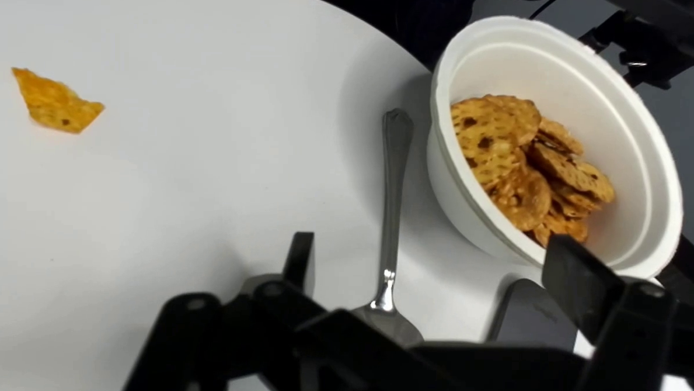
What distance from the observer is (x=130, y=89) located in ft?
0.69

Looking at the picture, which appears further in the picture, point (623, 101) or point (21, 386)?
point (623, 101)

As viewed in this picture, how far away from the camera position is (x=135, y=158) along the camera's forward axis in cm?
20.0

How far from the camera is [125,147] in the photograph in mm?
201

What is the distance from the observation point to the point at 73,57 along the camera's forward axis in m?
0.21

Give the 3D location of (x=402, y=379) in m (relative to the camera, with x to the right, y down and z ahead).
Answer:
(0.010, 0.032, 0.075)

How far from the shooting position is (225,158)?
215 millimetres

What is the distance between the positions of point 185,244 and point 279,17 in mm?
149

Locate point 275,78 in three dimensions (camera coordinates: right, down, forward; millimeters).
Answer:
(-40, -66, 243)

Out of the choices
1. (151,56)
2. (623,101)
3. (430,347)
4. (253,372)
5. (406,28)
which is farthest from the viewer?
(406,28)

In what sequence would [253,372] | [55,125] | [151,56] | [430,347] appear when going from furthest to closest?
[151,56]
[55,125]
[253,372]
[430,347]

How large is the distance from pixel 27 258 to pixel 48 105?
0.07 meters

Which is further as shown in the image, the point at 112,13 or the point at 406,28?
the point at 406,28

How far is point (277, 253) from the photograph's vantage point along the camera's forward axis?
0.677 feet

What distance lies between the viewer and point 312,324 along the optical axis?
9.3cm

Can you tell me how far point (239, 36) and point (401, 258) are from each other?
0.15 metres

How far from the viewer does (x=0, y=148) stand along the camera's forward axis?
0.18 metres

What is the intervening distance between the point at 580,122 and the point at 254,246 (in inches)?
8.46

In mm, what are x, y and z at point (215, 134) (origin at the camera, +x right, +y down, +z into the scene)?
(-67, -31, 218)

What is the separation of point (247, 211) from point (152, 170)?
0.05m

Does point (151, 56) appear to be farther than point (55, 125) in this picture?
Yes

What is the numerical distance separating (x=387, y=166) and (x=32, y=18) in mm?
191

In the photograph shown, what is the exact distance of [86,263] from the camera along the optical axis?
7.02 inches
